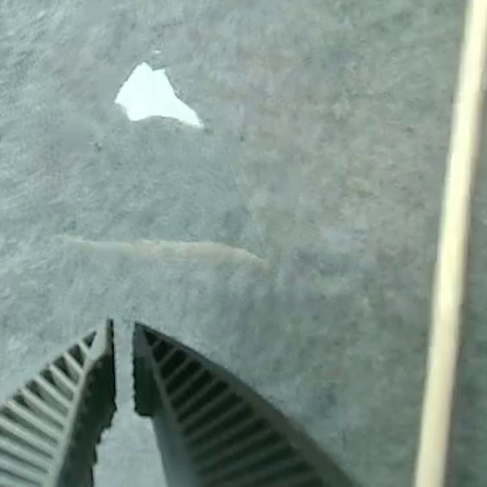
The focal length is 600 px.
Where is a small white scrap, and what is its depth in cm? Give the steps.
Location: (158, 97)
Opposite edges: (137, 120), (176, 92)
Span in pixels = sqrt((176 - 137)^2 + (120 - 92)^2) = 48 px
True span: about 1.5 cm
Distance from the camera = focal length * true span / span in pixels = 600 * 1.5 / 48 = 18.8 cm
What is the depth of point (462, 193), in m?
0.161
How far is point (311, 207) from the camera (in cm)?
17.1
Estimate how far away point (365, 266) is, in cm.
16.3
